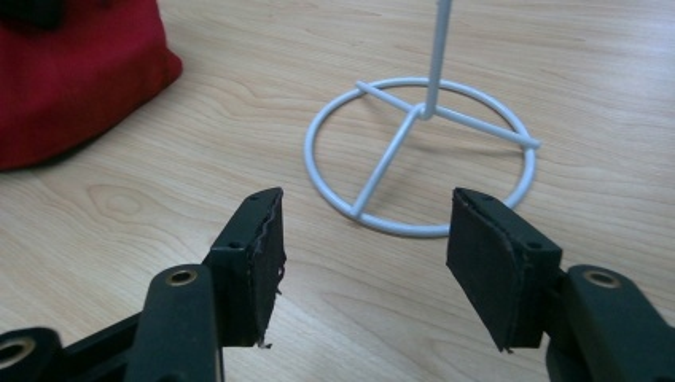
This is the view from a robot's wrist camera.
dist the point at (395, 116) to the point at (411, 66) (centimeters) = 6.5
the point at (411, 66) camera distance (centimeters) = 27.0
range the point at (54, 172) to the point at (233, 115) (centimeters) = 12.1
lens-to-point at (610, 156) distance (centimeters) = 19.4
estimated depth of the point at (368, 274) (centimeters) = 16.0
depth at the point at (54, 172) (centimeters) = 22.5
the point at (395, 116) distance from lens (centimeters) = 23.1
